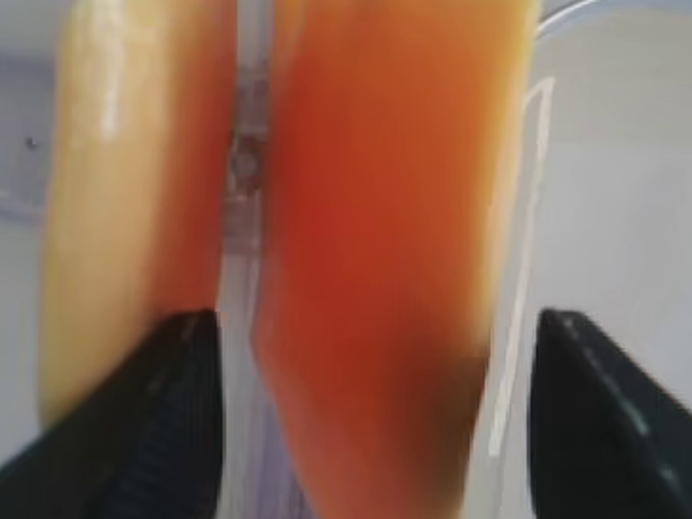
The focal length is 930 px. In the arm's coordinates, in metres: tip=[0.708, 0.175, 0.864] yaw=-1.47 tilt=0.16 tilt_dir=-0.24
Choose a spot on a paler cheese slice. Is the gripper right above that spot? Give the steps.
Paler cheese slice: pixel (128, 196)
Going straight down, the gripper lands at: (376, 350)
Offset right in the image: about -0.026 m
Offset up in the image: about 0.028 m
Image right, in the arm's axes = (cos(yaw), sin(yaw)) = (cos(-1.47), sin(-1.47)) = (0.101, -0.995)
Image up, in the arm's axes = (-sin(yaw), cos(yaw)) = (0.995, 0.101)
Move = offset right * image right + offset up * image up = -0.026 * (0.101, -0.995) + 0.028 * (0.995, 0.101) = (0.025, 0.029) m
New position = tip + move = (0.708, 0.175) + (0.025, 0.029) = (0.733, 0.204) m
Distance to move = sqrt(0.025^2 + 0.029^2) = 0.038 m
Lined up (within 0.02 m)? 0.038 >= 0.02, so no
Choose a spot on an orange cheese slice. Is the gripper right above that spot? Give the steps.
Orange cheese slice: pixel (386, 272)
Going straight down, the gripper lands at: (376, 350)
Offset right in the image: about 0.001 m
Offset up in the image: about 0.011 m
Image right, in the arm's axes = (cos(yaw), sin(yaw)) = (cos(-1.47), sin(-1.47)) = (0.101, -0.995)
Image up, in the arm's axes = (-sin(yaw), cos(yaw)) = (0.995, 0.101)
Move = offset right * image right + offset up * image up = 0.001 * (0.101, -0.995) + 0.011 * (0.995, 0.101) = (0.011, 0.000) m
New position = tip + move = (0.708, 0.175) + (0.011, 0.000) = (0.719, 0.175) m
Distance to move = sqrt(0.011^2 + 0.000^2) = 0.011 m
Lined up (within 0.02 m)? 0.011 < 0.02, so yes
